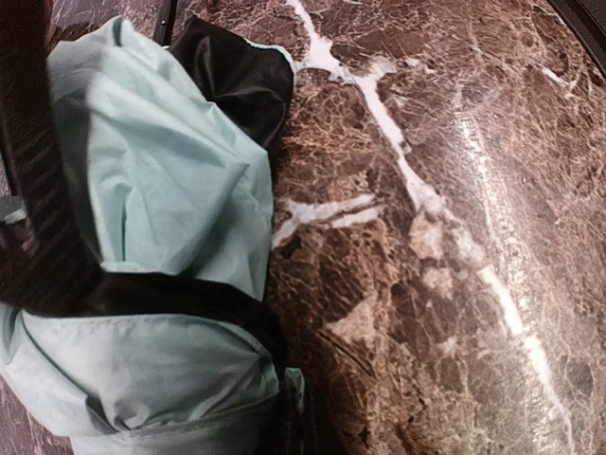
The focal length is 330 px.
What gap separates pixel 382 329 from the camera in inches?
3.68

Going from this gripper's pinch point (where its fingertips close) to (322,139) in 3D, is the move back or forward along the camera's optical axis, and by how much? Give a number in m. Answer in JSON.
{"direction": "forward", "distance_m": 0.019}

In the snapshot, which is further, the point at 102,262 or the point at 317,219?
the point at 317,219

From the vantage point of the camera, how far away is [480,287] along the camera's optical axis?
0.281 ft

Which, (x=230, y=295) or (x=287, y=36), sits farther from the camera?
(x=287, y=36)

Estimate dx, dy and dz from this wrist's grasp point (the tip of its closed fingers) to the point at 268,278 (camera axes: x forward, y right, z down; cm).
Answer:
(1.6, -1.1, -3.7)

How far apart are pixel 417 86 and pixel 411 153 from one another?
2.7 cm

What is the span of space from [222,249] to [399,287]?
0.175 ft

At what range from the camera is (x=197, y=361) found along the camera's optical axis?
0.211ft

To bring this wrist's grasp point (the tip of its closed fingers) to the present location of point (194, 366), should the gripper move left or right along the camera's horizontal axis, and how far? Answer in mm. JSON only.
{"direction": "left", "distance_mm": 24}

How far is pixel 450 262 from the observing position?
90mm

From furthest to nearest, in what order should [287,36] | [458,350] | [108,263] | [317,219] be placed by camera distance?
[287,36]
[317,219]
[458,350]
[108,263]

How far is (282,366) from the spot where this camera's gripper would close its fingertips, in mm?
14

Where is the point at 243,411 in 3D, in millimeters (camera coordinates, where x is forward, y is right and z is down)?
(72, -13, 46)

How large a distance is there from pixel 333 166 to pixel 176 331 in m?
0.073

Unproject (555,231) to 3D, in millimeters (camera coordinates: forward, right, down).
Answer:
(80, 82, 1)

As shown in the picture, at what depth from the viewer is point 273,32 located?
0.428 ft

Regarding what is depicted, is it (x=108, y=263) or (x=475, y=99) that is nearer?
(x=108, y=263)

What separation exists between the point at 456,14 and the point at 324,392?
0.153 meters

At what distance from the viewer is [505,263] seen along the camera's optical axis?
0.084m

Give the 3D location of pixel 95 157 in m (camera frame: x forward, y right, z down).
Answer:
(0.065, -0.047, -0.017)

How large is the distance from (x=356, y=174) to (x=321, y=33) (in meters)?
0.068

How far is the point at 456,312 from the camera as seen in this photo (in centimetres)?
8.7

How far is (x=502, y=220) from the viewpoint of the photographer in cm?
8.7

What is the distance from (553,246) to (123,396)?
0.122m

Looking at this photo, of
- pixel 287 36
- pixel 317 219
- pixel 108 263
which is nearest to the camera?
pixel 108 263

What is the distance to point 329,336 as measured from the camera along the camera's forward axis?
0.098m
